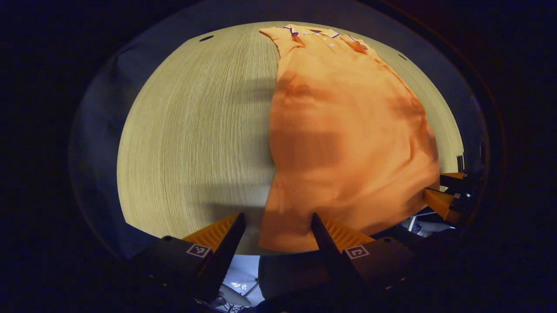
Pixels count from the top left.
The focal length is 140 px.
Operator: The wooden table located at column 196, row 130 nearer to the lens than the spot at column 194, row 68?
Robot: yes
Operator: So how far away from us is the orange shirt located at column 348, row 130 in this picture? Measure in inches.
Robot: Estimated at 5.6 inches.
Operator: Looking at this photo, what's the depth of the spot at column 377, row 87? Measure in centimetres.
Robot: 15.7 centimetres from the camera.
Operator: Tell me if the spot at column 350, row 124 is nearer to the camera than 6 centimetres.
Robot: no
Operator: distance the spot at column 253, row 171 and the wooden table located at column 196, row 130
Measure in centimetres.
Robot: Around 9.7 centimetres.
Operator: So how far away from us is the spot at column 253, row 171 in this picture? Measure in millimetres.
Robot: Roughly 143 millimetres.
